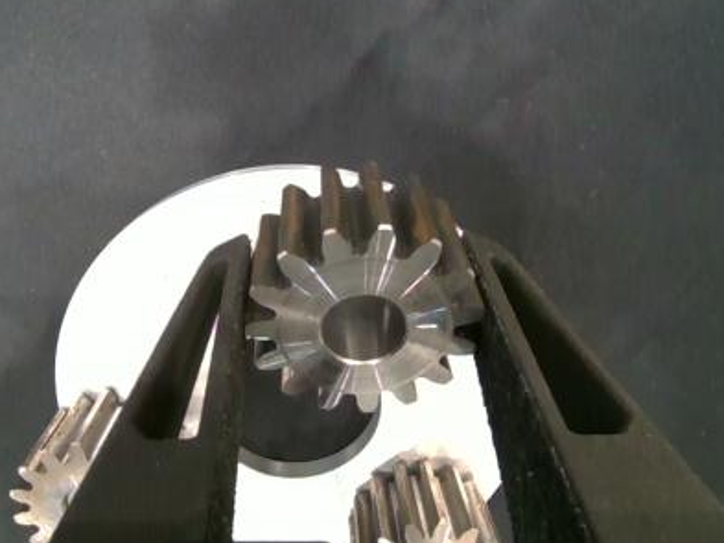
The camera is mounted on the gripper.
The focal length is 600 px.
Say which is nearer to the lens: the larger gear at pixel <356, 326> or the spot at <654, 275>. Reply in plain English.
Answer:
Between the spot at <654, 275> and the larger gear at pixel <356, 326>, the nearer to the camera turns out to be the larger gear at pixel <356, 326>.
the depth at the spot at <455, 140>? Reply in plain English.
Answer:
The camera sees the spot at <455, 140> at a depth of 0.154 meters.
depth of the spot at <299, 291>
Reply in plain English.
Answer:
In camera coordinates, the spot at <299, 291> has a depth of 0.102 meters.
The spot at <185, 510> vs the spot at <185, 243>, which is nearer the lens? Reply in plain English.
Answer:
Depth-wise, of the spot at <185, 510> and the spot at <185, 243>, the nearer is the spot at <185, 510>.
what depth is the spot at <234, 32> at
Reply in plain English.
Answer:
The distance between the camera and the spot at <234, 32> comes out to 0.141 meters.
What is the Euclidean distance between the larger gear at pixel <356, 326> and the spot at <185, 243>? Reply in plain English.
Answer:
The actual distance between the larger gear at pixel <356, 326> and the spot at <185, 243> is close to 0.067 meters.
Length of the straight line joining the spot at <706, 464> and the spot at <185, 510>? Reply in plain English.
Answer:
Straight-line distance, the spot at <706, 464> to the spot at <185, 510>: 0.185 meters.
